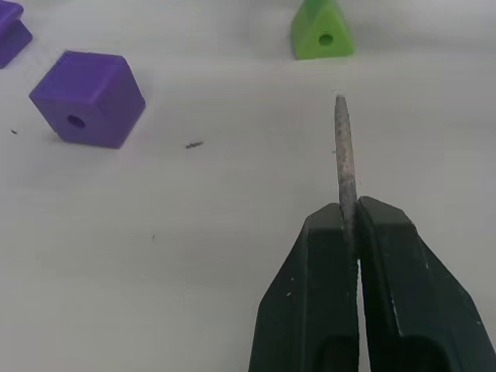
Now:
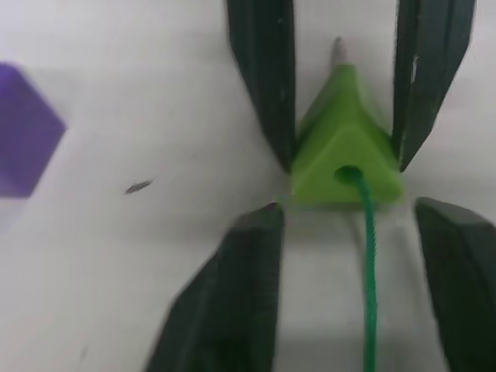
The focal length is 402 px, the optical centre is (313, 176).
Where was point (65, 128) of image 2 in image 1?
[145, 104]
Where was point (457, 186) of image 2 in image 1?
[420, 151]
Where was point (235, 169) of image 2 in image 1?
[263, 135]
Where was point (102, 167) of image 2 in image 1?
[170, 131]
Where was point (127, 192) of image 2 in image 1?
[187, 147]
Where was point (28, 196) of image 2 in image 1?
[118, 148]
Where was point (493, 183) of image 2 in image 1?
[448, 151]
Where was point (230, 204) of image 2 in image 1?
[258, 156]
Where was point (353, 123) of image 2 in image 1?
moved
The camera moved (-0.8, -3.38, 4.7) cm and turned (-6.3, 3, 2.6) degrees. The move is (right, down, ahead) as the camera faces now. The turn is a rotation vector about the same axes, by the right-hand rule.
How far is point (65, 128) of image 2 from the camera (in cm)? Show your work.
Match in image 1: (145, 104)
Lens distortion: small
Corrected for the turn = (145, 104) rotated by (6.3, -3, -2.6) degrees = (111, 64)
Disparity in y = 64 − 128 = -64 px
Pixels from centre = 64 − 176 = -112 px
Depth = (focal length × move down − pixels from centre × move ahead) / disparity = (402 × (-3.38) − (-112) × 4.7) / (-64) = (-1358.76 − (-526.4)) / (-64) = -832.36 / (-64) = 13.0 cm
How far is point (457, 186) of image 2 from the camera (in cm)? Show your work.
Match in image 1: (420, 151)
Lens distortion: small
Corrected for the turn = (420, 151) rotated by (6.3, -3, -2.6) degrees = (397, 102)
Disparity in y = 102 − 186 = -84 px
Pixels from centre = 102 − 176 = -74 px
Depth = (focal length × move down − pixels from centre × move ahead) / disparity = (402 × (-3.38) − (-74) × 4.7) / (-84) = (-1358.76 − (-347.8)) / (-84) = -1010.96 / (-84) = 12.0 cm
